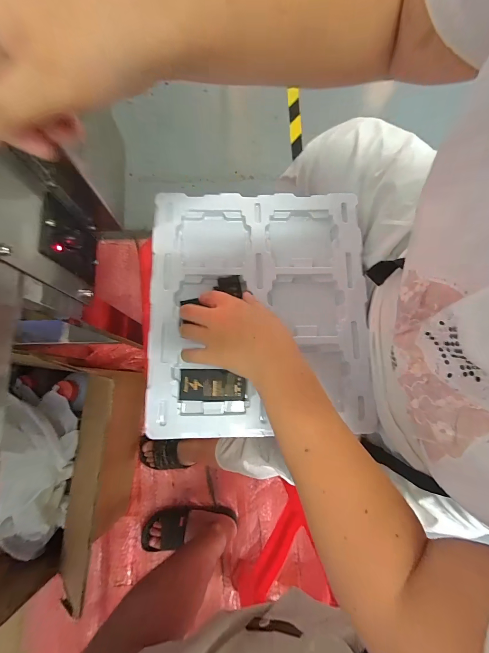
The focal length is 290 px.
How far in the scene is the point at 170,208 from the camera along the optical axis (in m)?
0.398

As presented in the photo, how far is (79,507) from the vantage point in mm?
504

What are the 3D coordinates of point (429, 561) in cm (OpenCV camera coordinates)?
(11.5, 14.6, 18.3)

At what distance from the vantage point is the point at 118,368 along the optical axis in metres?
0.820

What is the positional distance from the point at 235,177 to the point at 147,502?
3.525ft

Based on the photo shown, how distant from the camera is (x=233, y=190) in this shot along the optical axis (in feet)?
3.561

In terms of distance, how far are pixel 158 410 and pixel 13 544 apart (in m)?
0.500

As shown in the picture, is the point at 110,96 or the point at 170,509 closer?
the point at 110,96

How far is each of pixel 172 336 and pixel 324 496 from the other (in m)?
0.240

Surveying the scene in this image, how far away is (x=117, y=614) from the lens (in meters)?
0.504

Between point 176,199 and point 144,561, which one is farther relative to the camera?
point 144,561

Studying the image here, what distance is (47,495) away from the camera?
1.817 ft

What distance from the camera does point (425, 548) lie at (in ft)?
0.632

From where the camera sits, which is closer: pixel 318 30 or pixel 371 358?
pixel 318 30

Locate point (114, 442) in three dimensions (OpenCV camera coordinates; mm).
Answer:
(-315, 281, 714)

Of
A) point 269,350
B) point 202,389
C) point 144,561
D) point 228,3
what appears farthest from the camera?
point 144,561

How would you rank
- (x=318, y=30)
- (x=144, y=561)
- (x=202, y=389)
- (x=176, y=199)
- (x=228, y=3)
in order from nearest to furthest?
(x=228, y=3) < (x=318, y=30) < (x=202, y=389) < (x=176, y=199) < (x=144, y=561)

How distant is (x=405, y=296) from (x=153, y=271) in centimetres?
28.6

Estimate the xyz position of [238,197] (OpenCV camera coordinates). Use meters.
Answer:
(-0.009, -0.178, 0.406)

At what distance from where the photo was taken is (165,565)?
0.625 meters

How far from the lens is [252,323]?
294mm

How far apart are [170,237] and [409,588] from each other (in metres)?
0.399

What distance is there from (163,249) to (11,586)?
0.621m
